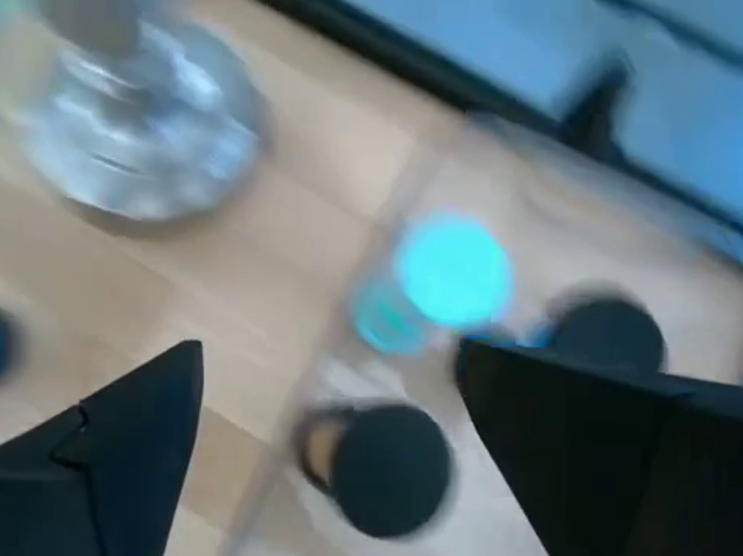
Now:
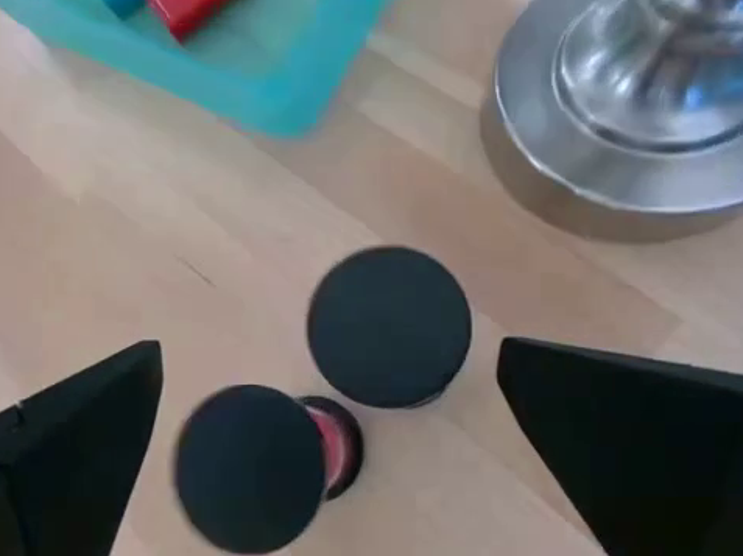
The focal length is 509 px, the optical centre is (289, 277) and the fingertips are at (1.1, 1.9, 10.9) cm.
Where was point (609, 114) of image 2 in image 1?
[103, 148]
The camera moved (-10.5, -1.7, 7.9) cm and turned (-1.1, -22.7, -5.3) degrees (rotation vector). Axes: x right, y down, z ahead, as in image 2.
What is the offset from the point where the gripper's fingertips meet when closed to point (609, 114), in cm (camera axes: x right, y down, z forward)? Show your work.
Same point in image 1: (103, 148)
Lens distortion: small
With the camera's turn undone = (103, 148) rotated by (1.1, 22.7, 5.3) degrees = (324, 138)
Shift in x = 324 - 609 = -285 px
Pixels from centre = 324 - 289 = 35 px
Depth = (focal length * move right - pixels from centre * move ahead) / shift = (509 * (-10.5) - 35 * 7.9) / (-285) = (-5344.5 - 276.5) / (-285) = -5621 / (-285) = 19.7 cm
Right of the camera ~ 12.6 cm
Down from the camera ~ -6.4 cm
From the fingertips = (right, down, depth) - fingertips = (12.6, -6.4, 19.7) - (1.1, 1.9, 10.9) = (11.5, -8.3, 8.8) cm
Between the fingers? no
